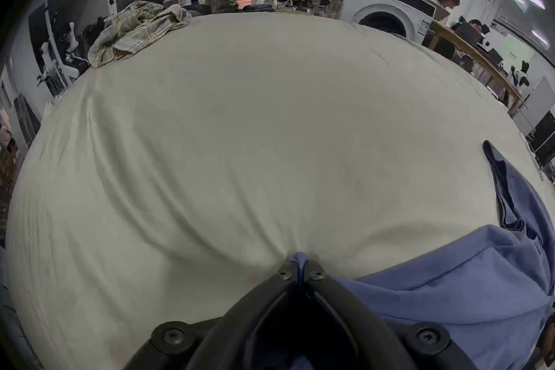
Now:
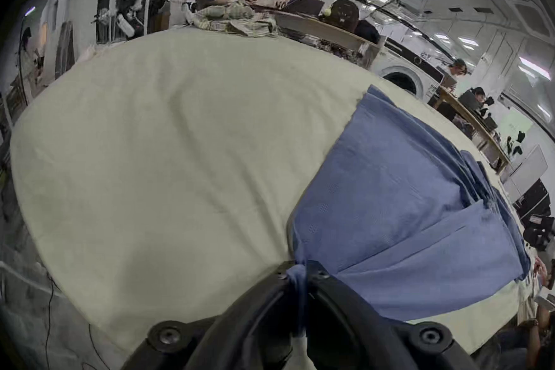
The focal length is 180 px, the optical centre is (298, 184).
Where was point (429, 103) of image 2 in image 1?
[424, 43]
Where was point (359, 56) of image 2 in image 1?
[325, 3]
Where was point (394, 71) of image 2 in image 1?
[373, 11]
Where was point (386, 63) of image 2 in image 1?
[360, 4]
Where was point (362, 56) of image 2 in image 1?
[329, 2]
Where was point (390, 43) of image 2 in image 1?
out of view
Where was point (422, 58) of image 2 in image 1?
out of view
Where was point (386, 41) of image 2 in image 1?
out of view
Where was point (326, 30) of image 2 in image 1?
out of view
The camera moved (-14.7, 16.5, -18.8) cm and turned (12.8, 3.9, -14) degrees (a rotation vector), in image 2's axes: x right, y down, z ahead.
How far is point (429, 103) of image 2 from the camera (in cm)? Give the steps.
In image 1: (424, 43)
Lens distortion: too large to triangulate
Depth ≈ 118.6 cm
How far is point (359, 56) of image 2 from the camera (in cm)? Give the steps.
In image 1: (325, 3)
Lens distortion: too large to triangulate
Depth ≈ 124.8 cm
